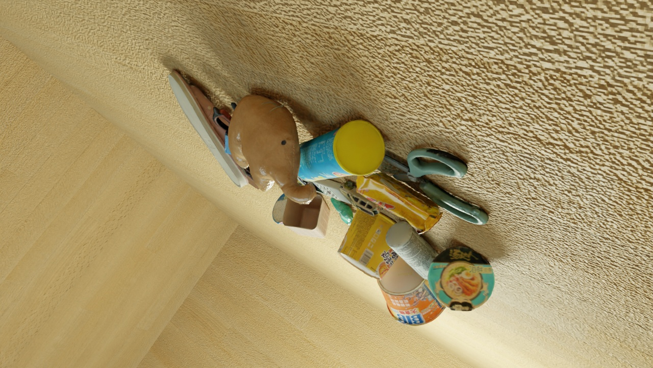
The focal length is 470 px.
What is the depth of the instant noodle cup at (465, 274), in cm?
85.3
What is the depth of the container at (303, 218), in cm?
116.9
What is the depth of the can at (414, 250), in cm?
92.6
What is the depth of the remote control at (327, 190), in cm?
99.3
